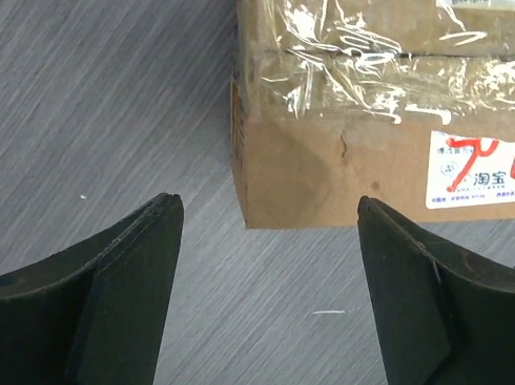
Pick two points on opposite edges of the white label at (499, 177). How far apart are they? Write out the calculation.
Real span ≈ 2.8 cm
Edges: (497, 202), (503, 142)
Span in the image = √((503 - 497)² + (202 - 142)²) = 60 px
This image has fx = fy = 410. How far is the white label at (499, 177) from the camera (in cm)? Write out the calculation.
Distance from the camera = focal length · real span / span in the image = 410 · 2.8 / 60 = 19.1 cm
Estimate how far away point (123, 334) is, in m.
0.090
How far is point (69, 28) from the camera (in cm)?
22.6
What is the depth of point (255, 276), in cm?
28.3
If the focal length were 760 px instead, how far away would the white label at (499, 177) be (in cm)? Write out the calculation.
Distance from the camera = focal length · real span / span in the image = 760 · 2.8 / 60 = 35.5 cm
